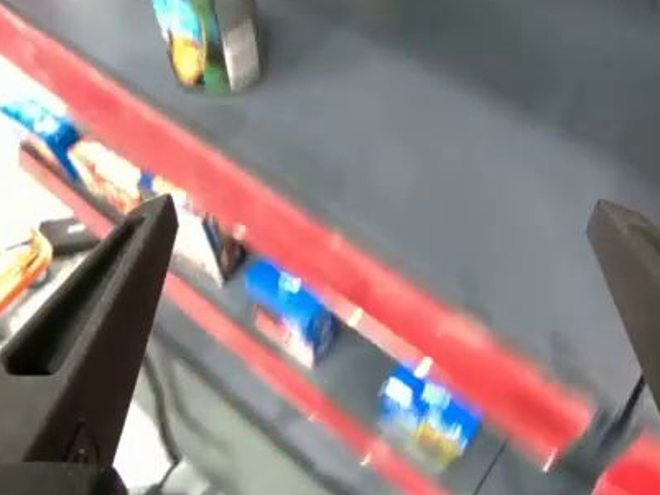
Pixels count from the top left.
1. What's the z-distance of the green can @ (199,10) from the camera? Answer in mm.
313 mm, roughly.
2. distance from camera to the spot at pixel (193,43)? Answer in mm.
Its depth is about 331 mm.
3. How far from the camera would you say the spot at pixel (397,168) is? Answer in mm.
Estimated at 318 mm.
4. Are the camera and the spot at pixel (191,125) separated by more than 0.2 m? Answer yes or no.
yes
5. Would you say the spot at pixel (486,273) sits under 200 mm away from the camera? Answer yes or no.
no
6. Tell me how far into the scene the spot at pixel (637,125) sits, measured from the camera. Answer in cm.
About 32.3 cm from the camera.
